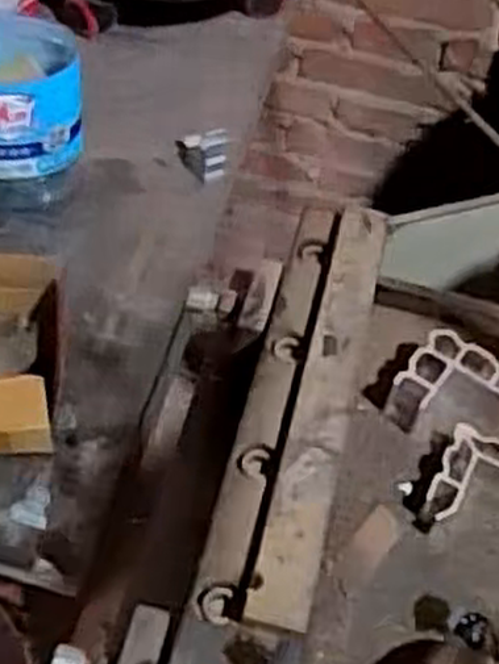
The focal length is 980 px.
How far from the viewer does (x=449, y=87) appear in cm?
126.0

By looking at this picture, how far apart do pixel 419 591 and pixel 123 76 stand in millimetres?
621

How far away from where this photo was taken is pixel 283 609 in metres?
0.465

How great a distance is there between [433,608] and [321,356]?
0.141 m

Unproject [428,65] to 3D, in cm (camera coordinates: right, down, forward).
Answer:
(23.0, -34.2, 124.4)

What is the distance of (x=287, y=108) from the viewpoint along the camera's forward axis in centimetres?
136.5

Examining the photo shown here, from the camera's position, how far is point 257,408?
52.6 centimetres

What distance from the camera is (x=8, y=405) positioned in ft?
2.129

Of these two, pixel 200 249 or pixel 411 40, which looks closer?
pixel 200 249

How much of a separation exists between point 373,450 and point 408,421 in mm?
30

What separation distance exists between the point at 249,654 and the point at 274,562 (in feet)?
0.138

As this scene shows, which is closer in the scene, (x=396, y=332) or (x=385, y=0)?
(x=396, y=332)

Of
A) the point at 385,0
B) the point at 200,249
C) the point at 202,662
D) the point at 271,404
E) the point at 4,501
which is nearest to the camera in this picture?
the point at 202,662

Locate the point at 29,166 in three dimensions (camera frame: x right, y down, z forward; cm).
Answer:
(-17.9, -13.4, 78.4)

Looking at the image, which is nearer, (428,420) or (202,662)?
(202,662)

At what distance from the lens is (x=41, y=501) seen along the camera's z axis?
2.235ft

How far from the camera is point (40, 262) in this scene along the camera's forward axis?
0.719 meters

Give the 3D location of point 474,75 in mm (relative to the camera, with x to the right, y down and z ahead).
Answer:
(287, -326, 1239)

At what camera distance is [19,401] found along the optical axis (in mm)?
649

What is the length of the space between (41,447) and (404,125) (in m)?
0.814

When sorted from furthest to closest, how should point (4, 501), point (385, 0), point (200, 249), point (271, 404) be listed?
point (385, 0)
point (200, 249)
point (4, 501)
point (271, 404)

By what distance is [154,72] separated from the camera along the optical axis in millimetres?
943

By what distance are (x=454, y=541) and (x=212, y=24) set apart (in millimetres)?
656
